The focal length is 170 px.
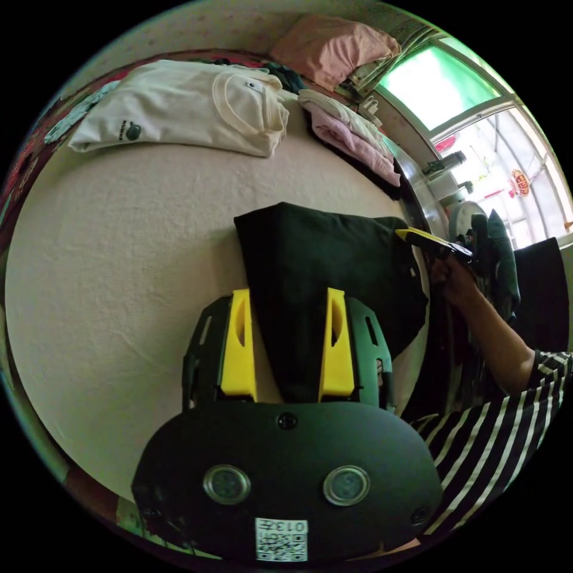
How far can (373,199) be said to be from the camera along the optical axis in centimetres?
35.3

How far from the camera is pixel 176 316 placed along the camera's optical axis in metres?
0.151

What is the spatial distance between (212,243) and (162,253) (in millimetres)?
59

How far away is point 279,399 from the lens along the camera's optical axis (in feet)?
0.596

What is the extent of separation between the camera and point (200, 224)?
0.176 m

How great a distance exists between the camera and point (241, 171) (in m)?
0.210

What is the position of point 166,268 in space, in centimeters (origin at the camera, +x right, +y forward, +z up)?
(-13.3, 15.2, 2.4)

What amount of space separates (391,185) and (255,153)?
404mm

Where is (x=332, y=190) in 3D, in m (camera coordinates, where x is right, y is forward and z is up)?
(0.087, 0.288, 0.198)

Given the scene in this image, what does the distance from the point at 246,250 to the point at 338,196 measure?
0.231 meters

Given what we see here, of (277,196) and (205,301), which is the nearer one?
(205,301)

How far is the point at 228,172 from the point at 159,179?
0.332ft

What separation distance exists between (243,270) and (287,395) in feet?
0.522

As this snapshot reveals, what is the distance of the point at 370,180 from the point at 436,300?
1.409 feet

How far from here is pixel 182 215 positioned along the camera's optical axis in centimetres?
16.6

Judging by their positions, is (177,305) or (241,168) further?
(241,168)

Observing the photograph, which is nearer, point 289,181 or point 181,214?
point 181,214

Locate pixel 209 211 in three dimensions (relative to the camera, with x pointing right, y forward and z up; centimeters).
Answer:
(-9.9, 18.2, 9.9)

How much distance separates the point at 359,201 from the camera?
1.053 feet

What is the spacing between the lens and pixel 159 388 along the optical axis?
0.416 ft

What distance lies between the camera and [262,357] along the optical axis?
0.181m
